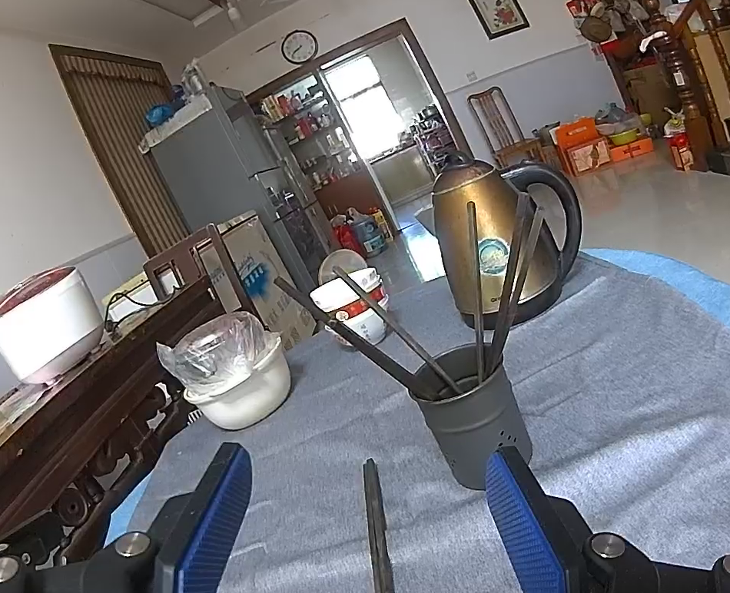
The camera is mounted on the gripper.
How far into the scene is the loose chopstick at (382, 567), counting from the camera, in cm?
Roughly 32.4 centimeters from the viewpoint.

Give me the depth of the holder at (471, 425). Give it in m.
Approximately 0.341 meters.

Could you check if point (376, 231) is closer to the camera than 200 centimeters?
No

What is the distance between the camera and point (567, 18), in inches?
That's 158.8 inches.

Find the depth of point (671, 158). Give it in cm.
308.2 centimeters.

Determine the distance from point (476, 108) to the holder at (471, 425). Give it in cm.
Around 467.7 centimeters.

